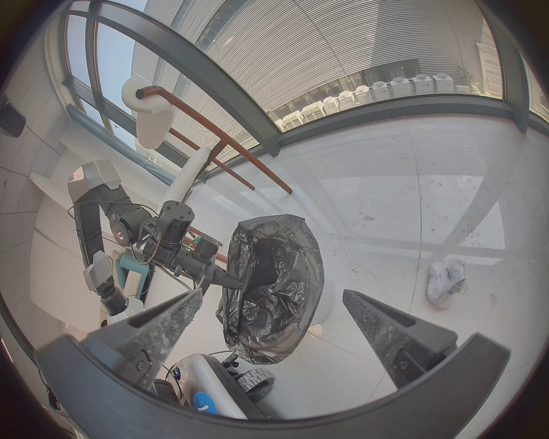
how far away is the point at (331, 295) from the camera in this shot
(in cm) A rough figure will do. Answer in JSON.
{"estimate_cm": 40}

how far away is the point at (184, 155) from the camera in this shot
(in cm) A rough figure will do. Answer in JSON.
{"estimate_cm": 183}

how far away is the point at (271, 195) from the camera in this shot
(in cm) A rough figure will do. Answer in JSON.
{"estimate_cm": 82}

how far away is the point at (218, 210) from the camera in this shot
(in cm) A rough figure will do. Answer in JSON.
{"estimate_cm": 121}

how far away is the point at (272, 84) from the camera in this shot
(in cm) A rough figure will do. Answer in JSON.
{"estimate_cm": 65}

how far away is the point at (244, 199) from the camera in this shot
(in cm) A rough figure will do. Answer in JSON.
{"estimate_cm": 99}

